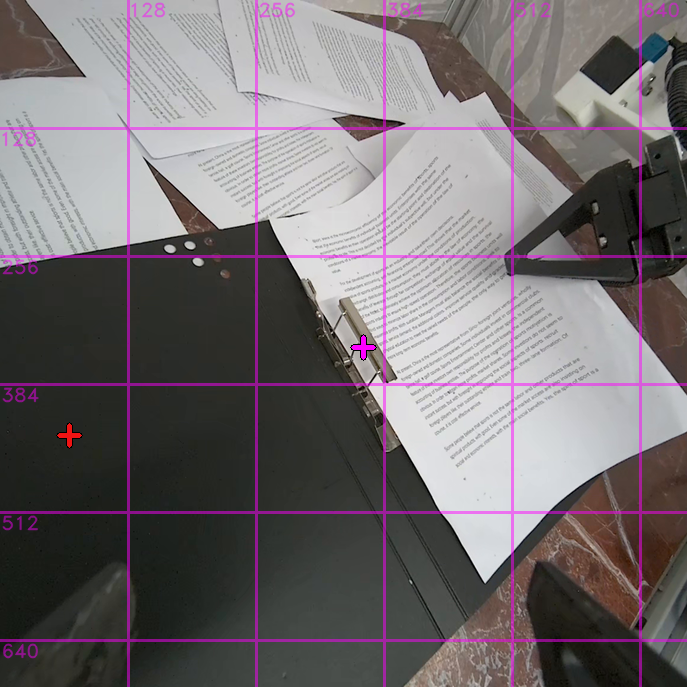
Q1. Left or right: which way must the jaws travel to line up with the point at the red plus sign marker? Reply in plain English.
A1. From what I can see, left.

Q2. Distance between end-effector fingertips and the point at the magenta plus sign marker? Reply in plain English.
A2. About 20.3 cm from the point at the magenta plus sign marker.

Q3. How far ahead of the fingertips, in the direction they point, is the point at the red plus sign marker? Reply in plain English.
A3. 11.8 cm ahead.

